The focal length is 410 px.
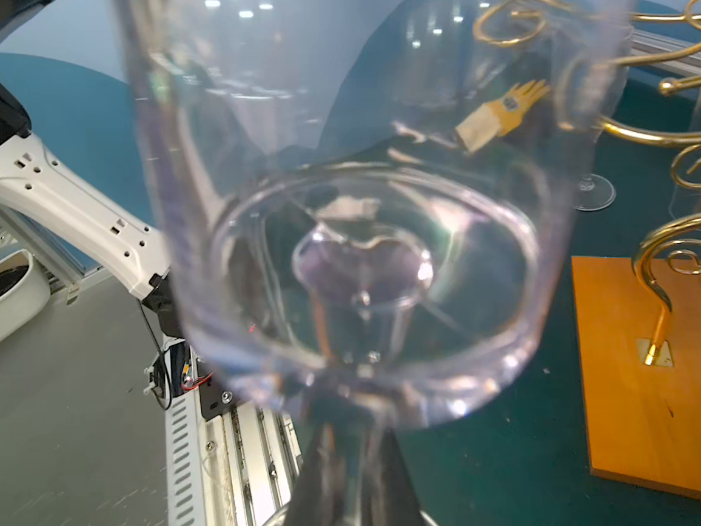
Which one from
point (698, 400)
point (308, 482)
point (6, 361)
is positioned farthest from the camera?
point (6, 361)

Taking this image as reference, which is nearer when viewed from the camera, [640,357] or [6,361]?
[640,357]

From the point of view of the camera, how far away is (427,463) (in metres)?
0.417

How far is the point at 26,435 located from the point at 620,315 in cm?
74.5

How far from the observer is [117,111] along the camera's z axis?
2.095 feet

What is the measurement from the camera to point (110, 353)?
62.8 centimetres

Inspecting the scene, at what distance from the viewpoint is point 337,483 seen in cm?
8.0

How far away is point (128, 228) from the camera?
0.435 m

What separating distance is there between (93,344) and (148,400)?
175 mm

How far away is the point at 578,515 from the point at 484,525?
0.243 ft

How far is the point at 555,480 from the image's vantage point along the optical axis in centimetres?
38.1

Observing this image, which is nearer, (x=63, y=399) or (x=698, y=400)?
(x=698, y=400)

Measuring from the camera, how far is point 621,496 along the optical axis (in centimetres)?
36.1

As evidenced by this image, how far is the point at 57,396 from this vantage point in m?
0.603

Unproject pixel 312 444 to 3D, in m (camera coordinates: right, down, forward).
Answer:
(-0.008, 0.034, 0.089)

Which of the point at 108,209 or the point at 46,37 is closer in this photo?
the point at 108,209

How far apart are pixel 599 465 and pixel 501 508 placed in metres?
0.087

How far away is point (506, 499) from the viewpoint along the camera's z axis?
383 mm

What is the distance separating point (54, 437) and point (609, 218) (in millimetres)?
767

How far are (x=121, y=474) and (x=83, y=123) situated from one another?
0.488m

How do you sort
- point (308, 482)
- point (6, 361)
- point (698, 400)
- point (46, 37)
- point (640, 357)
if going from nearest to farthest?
point (308, 482) < point (698, 400) < point (640, 357) < point (46, 37) < point (6, 361)

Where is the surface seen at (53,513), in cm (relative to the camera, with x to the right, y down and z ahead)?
(-33.7, 26.2, 49.4)

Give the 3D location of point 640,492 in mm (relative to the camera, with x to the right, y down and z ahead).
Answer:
(232, 170, 359)
